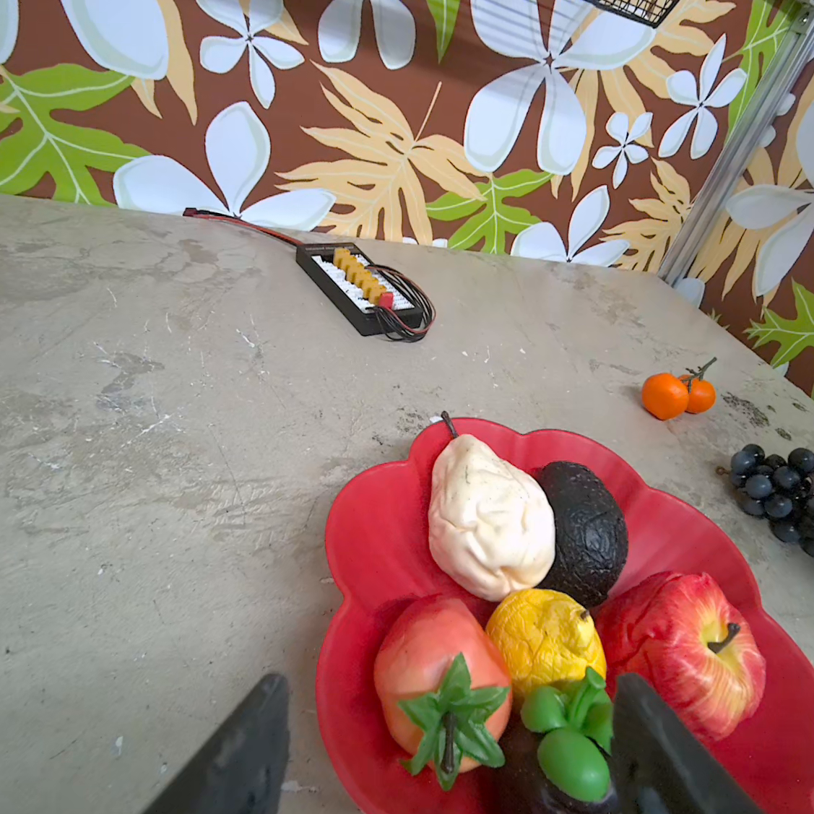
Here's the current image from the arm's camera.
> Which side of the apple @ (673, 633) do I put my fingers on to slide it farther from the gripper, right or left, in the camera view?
left
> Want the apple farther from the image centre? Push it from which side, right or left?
left
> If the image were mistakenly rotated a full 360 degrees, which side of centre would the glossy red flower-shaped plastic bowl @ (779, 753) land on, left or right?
right
